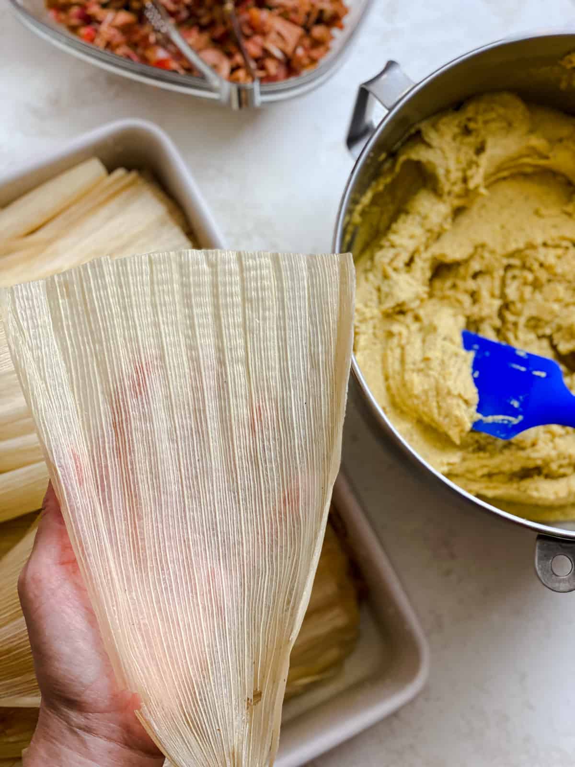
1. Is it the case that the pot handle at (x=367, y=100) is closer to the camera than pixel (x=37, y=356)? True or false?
false
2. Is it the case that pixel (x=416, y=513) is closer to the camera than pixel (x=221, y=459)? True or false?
false
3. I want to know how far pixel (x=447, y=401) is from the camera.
22 in
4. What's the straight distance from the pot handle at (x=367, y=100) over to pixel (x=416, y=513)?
10 in
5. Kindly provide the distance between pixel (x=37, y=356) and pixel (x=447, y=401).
10 in
